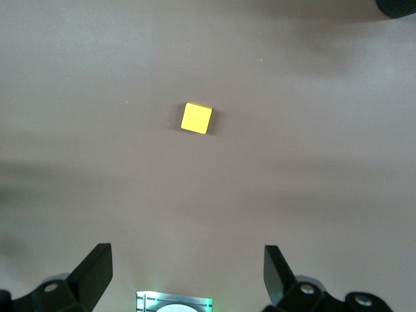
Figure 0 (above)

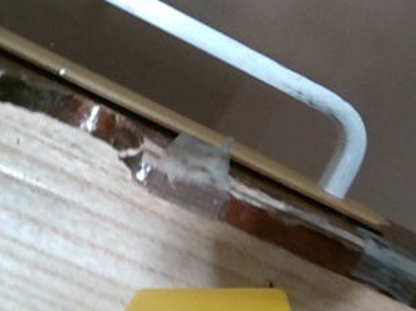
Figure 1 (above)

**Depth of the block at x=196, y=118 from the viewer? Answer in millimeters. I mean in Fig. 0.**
495 millimetres or so.

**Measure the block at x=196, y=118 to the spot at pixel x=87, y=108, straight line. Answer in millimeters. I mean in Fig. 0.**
Approximately 241 millimetres.

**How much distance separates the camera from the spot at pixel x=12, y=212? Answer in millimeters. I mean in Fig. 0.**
It's about 621 millimetres away.

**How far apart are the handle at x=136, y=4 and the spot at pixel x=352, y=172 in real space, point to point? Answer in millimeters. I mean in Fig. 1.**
Close to 85 millimetres.

